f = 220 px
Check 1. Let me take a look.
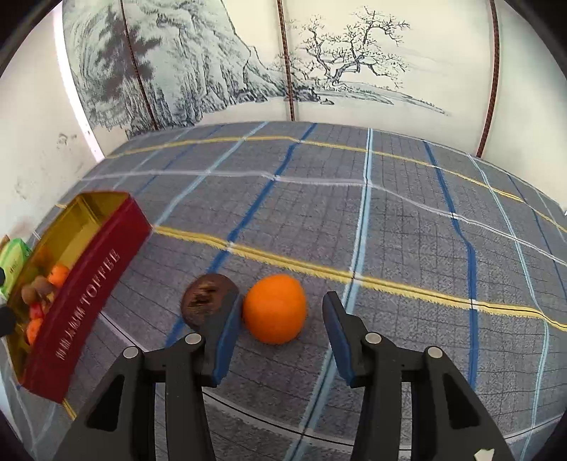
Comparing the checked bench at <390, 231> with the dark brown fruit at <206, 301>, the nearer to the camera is the dark brown fruit.
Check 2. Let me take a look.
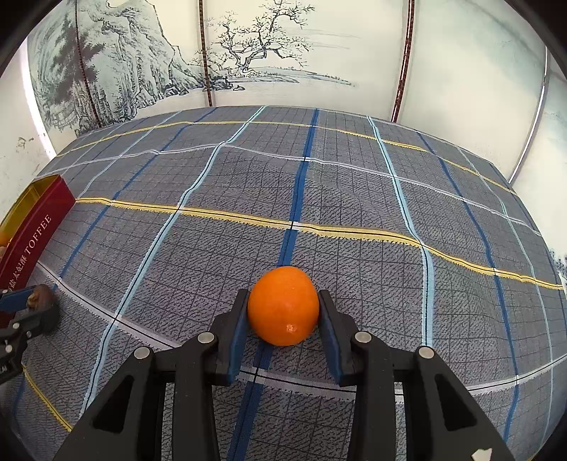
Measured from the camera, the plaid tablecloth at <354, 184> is 20.2 cm away.
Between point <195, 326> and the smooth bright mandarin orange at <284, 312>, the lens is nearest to the smooth bright mandarin orange at <284, 312>.
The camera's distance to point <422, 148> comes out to 27.9 cm.
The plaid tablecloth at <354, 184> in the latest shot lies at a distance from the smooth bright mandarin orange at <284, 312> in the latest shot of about 15.7 cm.
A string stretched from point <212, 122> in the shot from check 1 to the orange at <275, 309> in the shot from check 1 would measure 62.9 cm.
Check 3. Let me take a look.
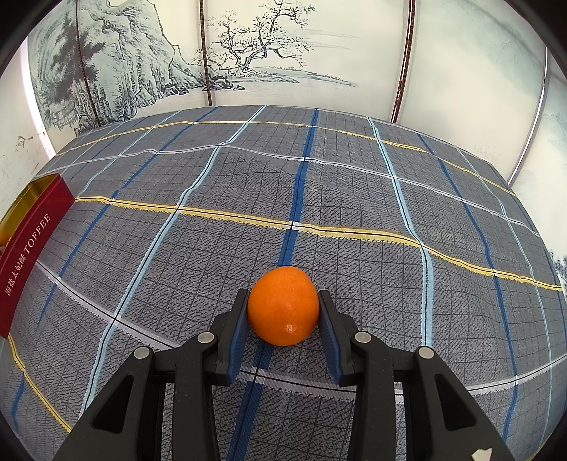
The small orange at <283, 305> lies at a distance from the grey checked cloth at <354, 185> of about 15.5 cm.
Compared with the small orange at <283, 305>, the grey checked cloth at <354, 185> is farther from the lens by 10.9 cm.
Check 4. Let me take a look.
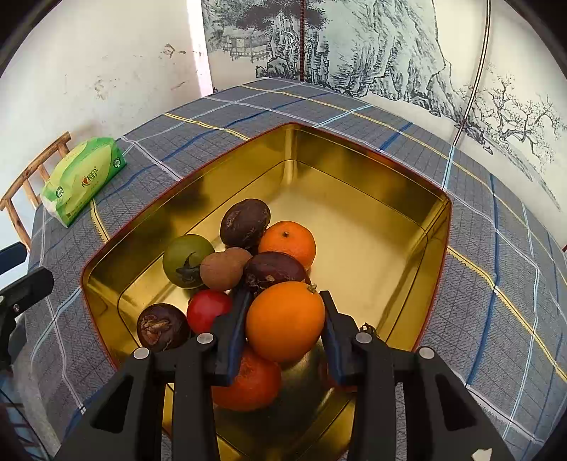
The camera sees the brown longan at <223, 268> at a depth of 11.6 cm.
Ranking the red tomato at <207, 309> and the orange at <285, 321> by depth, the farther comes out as the red tomato.
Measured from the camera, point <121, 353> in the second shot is 9.8 cm away.
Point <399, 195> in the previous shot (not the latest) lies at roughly 19.6 cm from the camera.
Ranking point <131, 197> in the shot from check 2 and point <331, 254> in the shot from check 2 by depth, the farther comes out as point <131, 197> in the shot from check 2.
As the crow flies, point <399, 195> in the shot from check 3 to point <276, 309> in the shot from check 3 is 17.8 cm.
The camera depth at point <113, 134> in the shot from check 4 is 63.9 cm.
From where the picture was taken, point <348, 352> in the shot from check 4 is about 6.7 cm away.
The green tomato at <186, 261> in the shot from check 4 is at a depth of 12.4 cm.
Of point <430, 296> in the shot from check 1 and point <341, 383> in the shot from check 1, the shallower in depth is point <341, 383> in the shot from check 1.
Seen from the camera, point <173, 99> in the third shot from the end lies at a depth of 48.5 cm.
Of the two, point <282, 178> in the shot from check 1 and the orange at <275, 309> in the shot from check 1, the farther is point <282, 178> in the shot from check 1.
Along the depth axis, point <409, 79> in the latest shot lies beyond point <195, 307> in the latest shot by 25.1 cm.
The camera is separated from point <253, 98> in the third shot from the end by 47.2 cm.
